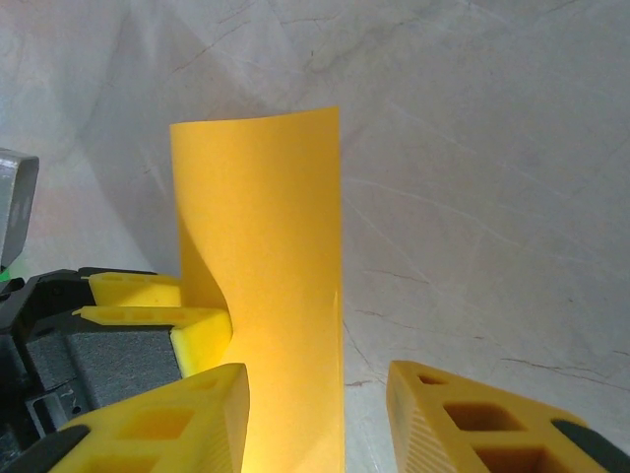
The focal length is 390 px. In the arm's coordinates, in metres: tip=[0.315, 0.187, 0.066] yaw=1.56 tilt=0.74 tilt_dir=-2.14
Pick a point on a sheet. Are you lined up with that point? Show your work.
Sheet: pixel (267, 218)
Spot straight below the gripper: (412, 324)
Error right in the image ~ -0.066 m
Error up in the image ~ 0.036 m
Image right, in the arm's axes = (cos(yaw), sin(yaw)) = (cos(1.56), sin(1.56)) = (0.011, 1.000)
Image up, in the arm's axes = (-sin(yaw), cos(yaw)) = (-1.000, 0.011)
Move = error right * image right + error up * image up = -0.066 * (0.011, 1.000) + 0.036 * (-1.000, 0.011) = (-0.037, -0.066) m
New position = tip + move = (0.315, 0.187) + (-0.037, -0.066) = (0.278, 0.121) m
Distance to move = sqrt((-0.037)**2 + (-0.066)**2) = 0.076 m
Lined up (within 0.02 m)? 0.076 >= 0.02, so no
